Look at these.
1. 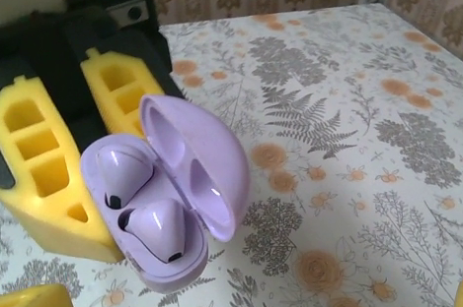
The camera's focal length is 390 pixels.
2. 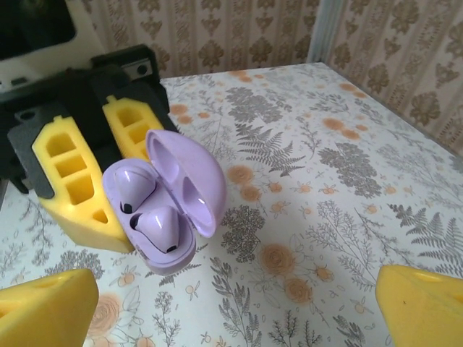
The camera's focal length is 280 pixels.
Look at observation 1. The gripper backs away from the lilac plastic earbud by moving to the right.
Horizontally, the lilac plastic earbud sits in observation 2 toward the left.
